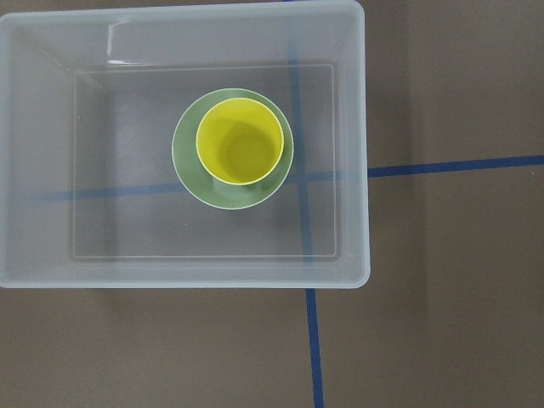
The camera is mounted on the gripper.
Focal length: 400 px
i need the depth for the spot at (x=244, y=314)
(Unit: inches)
16.6
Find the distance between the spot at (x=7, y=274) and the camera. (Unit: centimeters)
33.9
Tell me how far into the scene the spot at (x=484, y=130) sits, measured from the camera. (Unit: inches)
16.4
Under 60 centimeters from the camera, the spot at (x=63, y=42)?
yes
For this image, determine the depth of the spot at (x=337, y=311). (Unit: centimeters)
41.7
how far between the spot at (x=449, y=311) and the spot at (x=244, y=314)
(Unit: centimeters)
21.4
